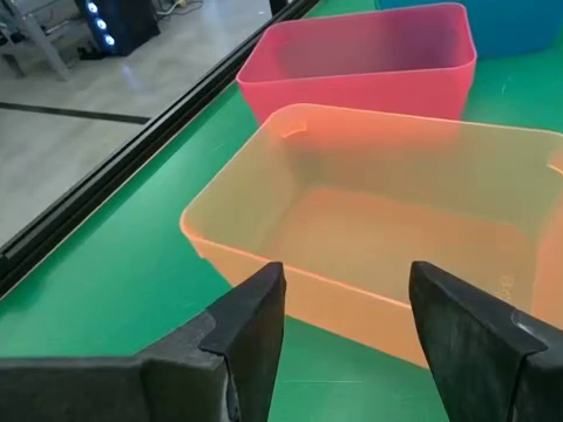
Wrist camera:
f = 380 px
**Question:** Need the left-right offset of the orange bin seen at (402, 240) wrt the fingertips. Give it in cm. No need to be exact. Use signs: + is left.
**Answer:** -5

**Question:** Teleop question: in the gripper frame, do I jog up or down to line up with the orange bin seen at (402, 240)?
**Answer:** down

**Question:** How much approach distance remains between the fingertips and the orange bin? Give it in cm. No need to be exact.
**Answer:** 15

